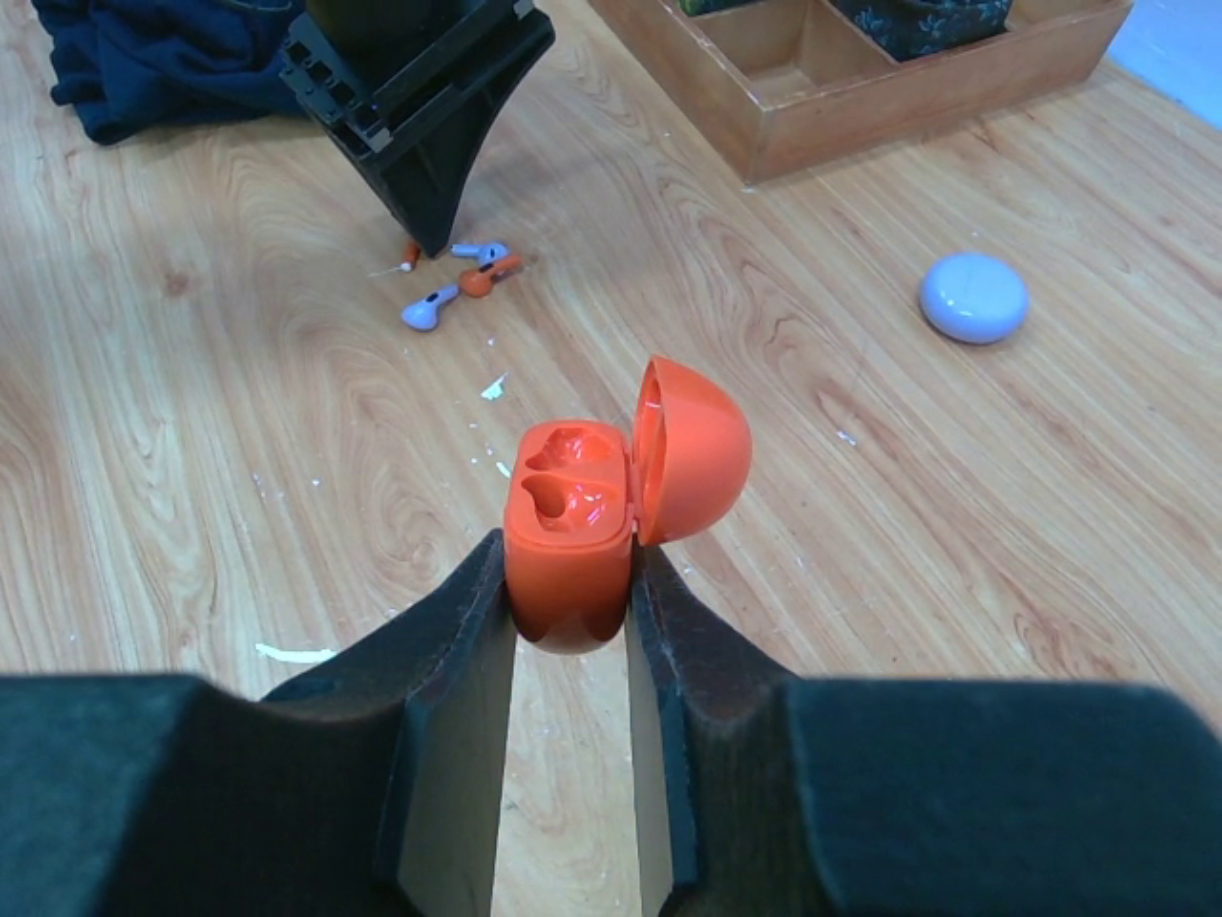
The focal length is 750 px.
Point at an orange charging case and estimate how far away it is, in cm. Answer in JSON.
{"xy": [587, 488], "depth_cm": 12.5}
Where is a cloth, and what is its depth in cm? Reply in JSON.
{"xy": [138, 65], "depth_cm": 39.5}
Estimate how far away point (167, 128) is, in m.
0.429
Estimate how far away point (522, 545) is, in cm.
11.1
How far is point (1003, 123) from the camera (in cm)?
45.5
